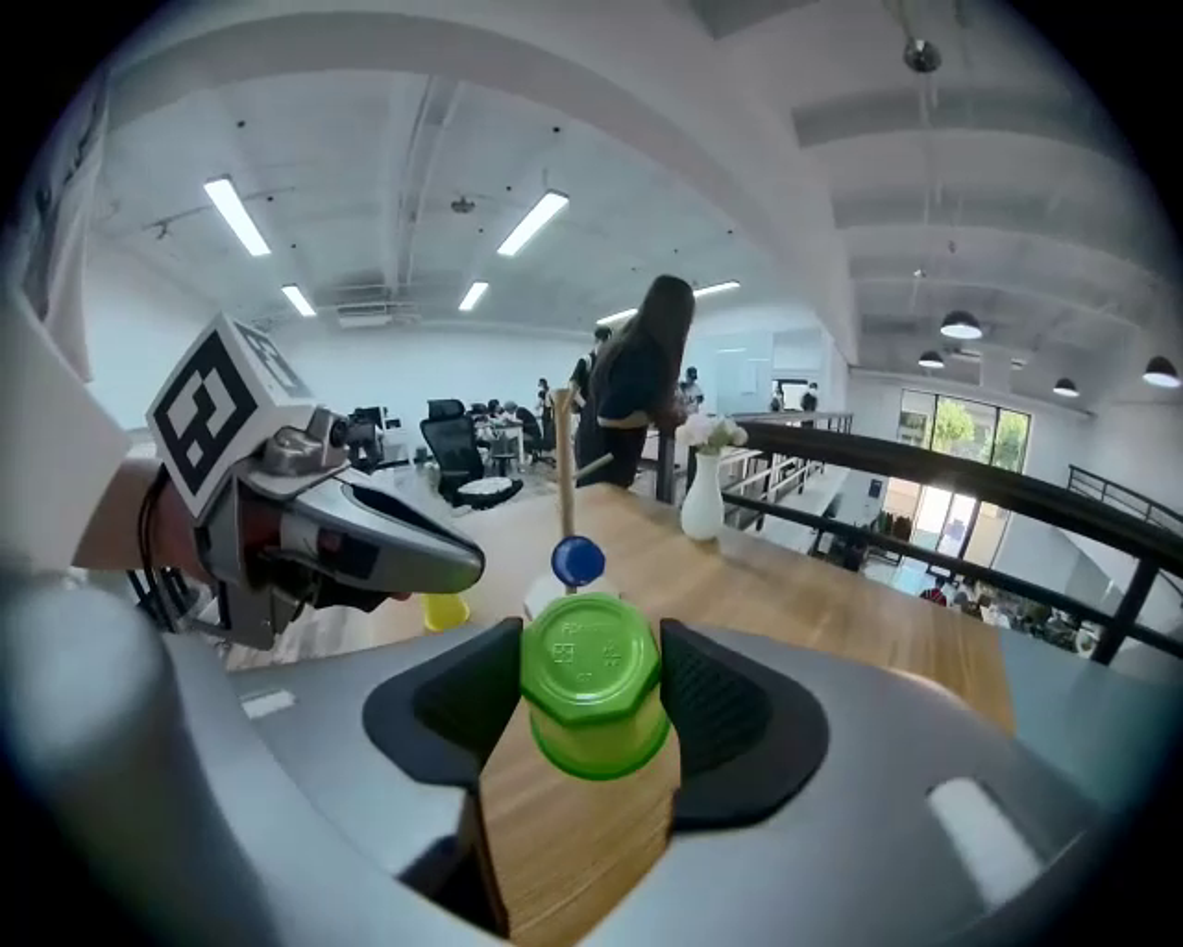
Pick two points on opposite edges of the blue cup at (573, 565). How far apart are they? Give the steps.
True size ≈ 6.2 cm
Opposite edges: (559, 580), (594, 545)
Size in pixels = sqrt((594 - 559)^2 + (580 - 545)^2) = 49 px
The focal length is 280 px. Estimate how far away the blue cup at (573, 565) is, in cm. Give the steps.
Depth = focal length * true size / size in pixels = 280 * 6.2 / 49 = 35.4 cm
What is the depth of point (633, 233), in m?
3.44
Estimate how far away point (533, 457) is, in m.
4.64
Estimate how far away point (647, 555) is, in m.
0.59
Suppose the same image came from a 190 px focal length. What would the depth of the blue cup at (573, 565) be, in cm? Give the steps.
Depth = focal length * true size / size in pixels = 190 * 6.2 / 49 = 24.0 cm
